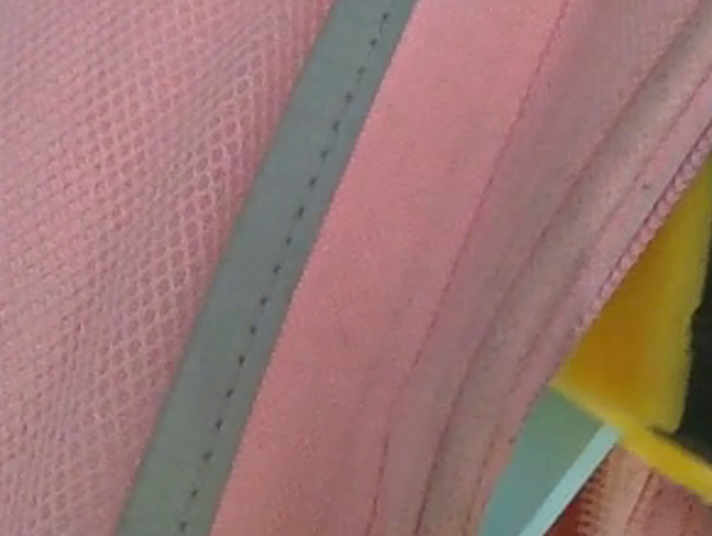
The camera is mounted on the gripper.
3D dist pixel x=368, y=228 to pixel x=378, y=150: 0.010 meters
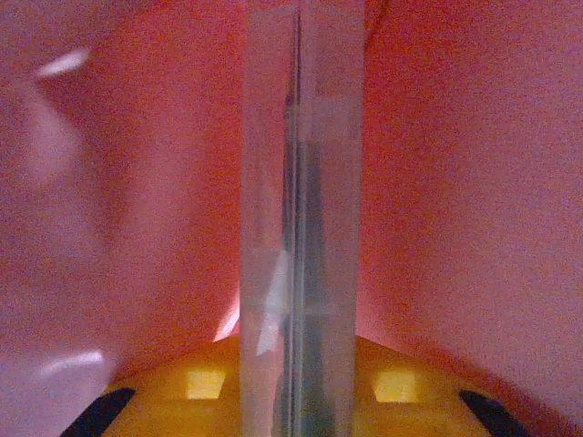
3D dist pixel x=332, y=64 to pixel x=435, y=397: 0.061 meters
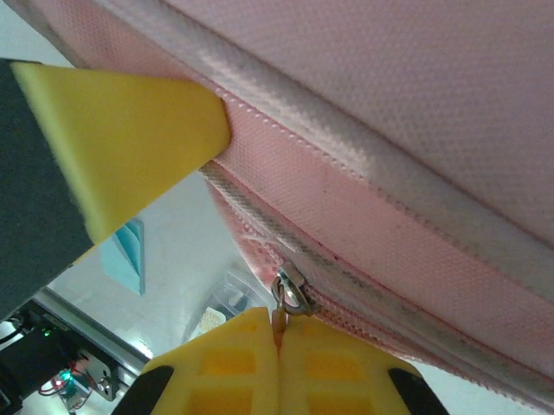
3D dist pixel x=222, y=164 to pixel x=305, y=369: 0.049 meters
